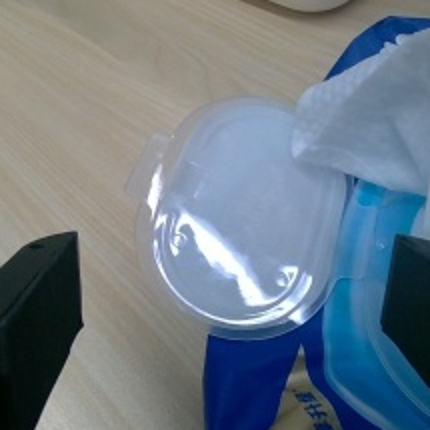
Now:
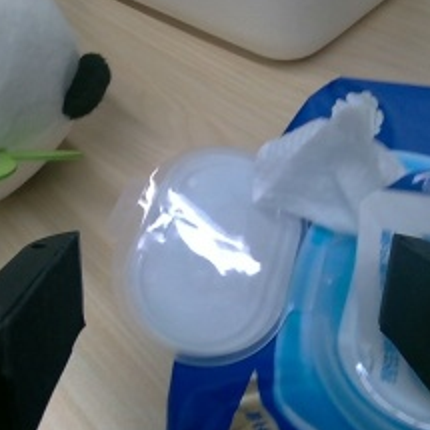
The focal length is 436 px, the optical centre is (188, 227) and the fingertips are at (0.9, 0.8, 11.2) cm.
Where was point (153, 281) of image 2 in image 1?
[180, 248]
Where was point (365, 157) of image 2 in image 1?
out of view
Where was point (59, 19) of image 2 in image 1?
out of view
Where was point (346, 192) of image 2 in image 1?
[407, 140]
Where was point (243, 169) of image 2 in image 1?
[278, 121]
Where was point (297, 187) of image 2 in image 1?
[346, 137]
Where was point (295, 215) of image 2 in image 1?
[339, 171]
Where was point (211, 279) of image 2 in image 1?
[246, 244]
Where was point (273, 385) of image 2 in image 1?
[323, 361]
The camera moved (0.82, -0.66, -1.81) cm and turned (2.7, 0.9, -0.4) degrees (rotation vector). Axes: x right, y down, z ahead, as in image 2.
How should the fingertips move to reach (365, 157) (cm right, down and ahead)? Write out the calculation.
Match in image 1: out of view, so can't triangulate
Depth: about 12.3 cm
Right of the camera = (x - centre x) * depth / focal length = (365 - 188) * 12.3 / 436 = 5.0 cm
Down from the camera = (y - centre y) * depth / focal length = (157 - 227) * 12.3 / 436 = -2.0 cm
Offset = (right, down, depth) - fingertips = (5.0, -2.0, 12.3) - (0.9, 0.8, 11.2) = (4.1, -2.8, 1.1) cm
Is that point where the fingertips would close? no
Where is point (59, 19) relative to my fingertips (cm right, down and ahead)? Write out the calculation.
Match in image 1: out of view, so can't triangulate
Depth: about 19.4 cm
Right of the camera: about -5.8 cm
Down from the camera: about -9.4 cm
Offset = (right, down, depth) - fingertips = (-5.8, -9.4, 19.4) - (0.9, 0.8, 11.2) = (-6.7, -10.2, 8.2) cm
Is that point where the fingertips would close? no
